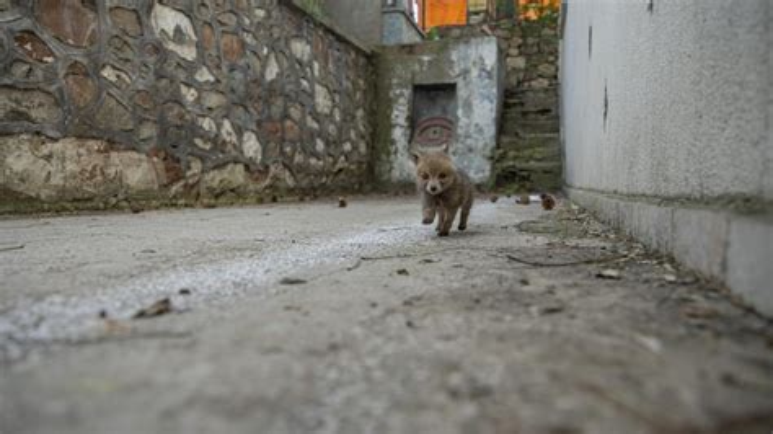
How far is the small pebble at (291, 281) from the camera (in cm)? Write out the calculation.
Edges: (279, 281), (306, 281)
Actual size ≈ 7.5 cm
Size in the image = 306 − 279 = 27 px
Focal length ≈ 530 px
Distance from the camera = focal length × actual size / size in the image = 530 × 7.5 / 27 = 147.2 cm
